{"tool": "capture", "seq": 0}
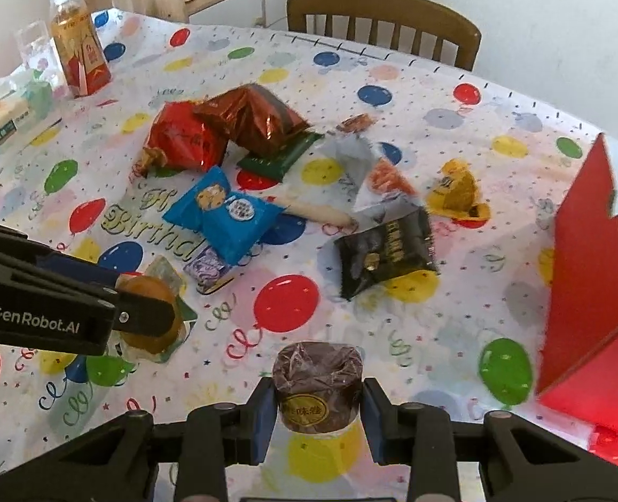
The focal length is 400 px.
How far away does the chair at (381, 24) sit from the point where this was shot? 801 mm
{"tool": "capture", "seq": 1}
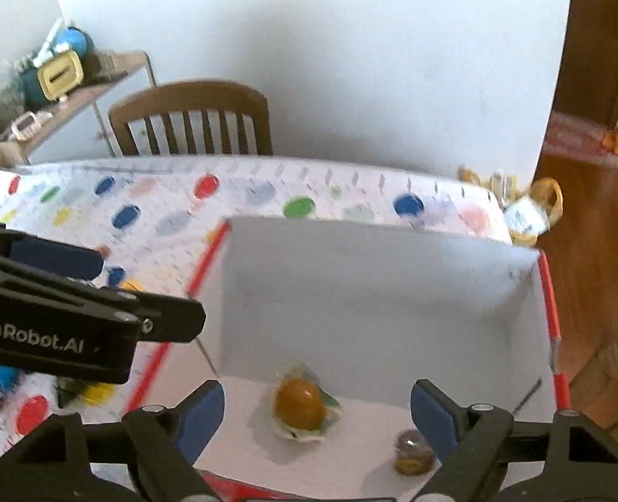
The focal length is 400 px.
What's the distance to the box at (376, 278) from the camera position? 349 mm
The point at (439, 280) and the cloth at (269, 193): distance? 283 mm
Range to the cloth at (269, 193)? 537 mm
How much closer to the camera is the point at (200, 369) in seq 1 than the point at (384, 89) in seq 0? 166 mm
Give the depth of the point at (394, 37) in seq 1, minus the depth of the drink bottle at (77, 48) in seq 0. 500 mm
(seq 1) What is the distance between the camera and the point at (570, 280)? 1305 mm
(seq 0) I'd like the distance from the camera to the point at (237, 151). 392 mm
